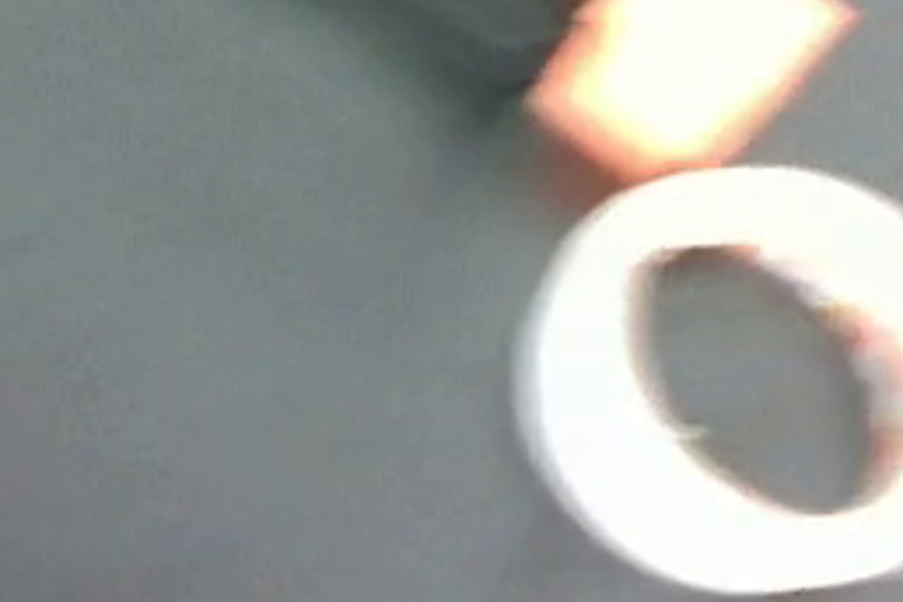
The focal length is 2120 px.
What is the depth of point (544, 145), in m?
0.50
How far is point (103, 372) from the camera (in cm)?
44.0
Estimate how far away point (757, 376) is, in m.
0.48
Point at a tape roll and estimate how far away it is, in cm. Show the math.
Pixel: (862, 264)
Edge pixels: (770, 169), (770, 593)
Size in the image = 593 - 169 = 424 px
Physical size ~ 9.7 cm
Distance from the camera = focal length * physical size / size in the image = 2120 * 9.7 / 424 = 48.5 cm
